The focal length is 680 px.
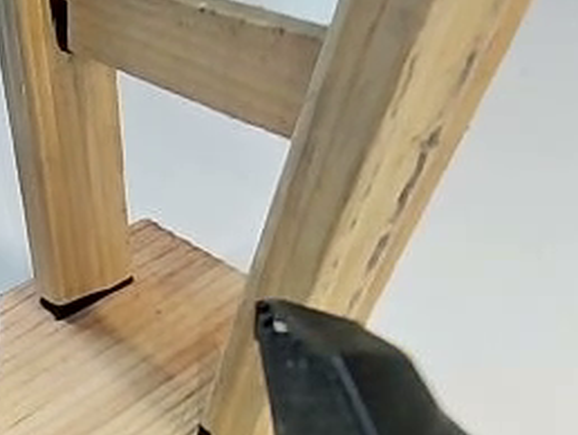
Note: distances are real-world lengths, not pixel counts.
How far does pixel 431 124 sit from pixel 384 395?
6.9 centimetres

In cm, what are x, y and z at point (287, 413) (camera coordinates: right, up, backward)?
(0.0, -2.6, -9.0)

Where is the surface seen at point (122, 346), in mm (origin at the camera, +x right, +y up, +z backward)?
(-54, -42, -216)

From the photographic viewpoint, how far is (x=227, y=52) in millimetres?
155

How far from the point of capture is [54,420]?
0.622ft

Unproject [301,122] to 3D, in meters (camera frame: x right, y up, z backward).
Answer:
(0.002, 0.018, -0.137)

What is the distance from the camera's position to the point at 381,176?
130 millimetres

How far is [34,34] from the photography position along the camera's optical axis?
18.3 centimetres

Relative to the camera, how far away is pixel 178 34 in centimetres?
16.2

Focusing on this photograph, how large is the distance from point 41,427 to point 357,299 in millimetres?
103

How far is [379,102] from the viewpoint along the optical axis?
4.80 inches

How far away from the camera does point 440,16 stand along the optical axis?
115mm

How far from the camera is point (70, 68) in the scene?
193mm

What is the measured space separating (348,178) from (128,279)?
136 millimetres

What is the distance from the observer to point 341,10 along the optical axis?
0.405ft

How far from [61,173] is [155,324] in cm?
6.0

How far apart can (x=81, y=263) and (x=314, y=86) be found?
0.412 feet
